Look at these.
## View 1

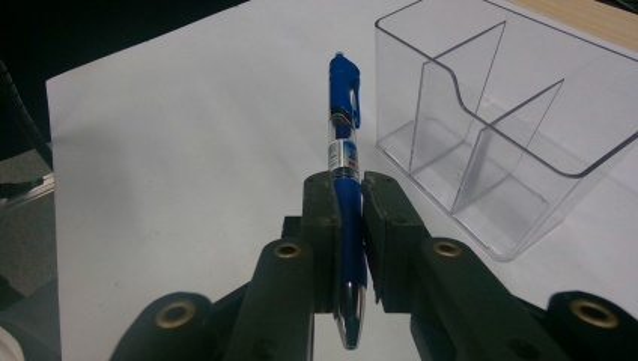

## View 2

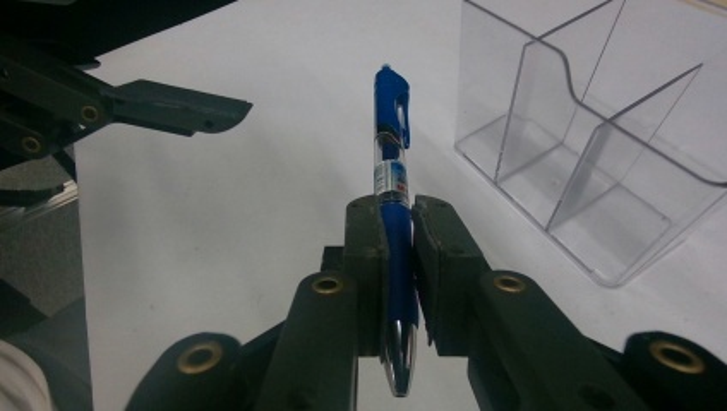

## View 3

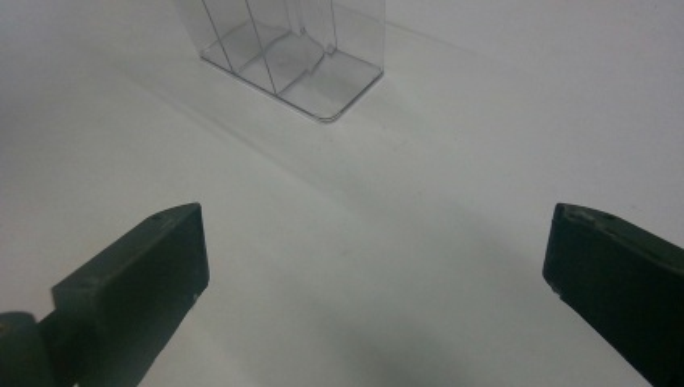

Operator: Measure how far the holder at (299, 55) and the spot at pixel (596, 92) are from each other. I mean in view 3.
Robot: About 167 mm.
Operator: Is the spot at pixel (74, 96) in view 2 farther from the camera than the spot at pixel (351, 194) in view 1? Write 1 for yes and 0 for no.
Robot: 1
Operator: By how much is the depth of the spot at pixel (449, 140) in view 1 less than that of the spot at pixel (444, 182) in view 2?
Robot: 62 mm.
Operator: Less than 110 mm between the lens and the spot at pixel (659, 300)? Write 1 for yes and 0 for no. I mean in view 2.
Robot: 0
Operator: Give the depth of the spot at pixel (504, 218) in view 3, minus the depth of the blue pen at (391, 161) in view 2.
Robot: 41 mm.
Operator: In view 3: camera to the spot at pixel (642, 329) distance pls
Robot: About 65 mm.
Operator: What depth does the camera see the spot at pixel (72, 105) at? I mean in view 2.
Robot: About 122 mm.
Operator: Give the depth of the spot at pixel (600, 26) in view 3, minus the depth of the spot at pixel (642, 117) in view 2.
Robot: 74 mm.
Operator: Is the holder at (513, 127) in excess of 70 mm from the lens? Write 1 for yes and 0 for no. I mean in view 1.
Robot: 1
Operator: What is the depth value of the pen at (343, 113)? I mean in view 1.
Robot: About 138 mm.
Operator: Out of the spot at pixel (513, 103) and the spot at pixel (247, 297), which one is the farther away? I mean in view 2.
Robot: The spot at pixel (247, 297).
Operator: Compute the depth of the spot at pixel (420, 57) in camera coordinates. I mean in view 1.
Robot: About 162 mm.
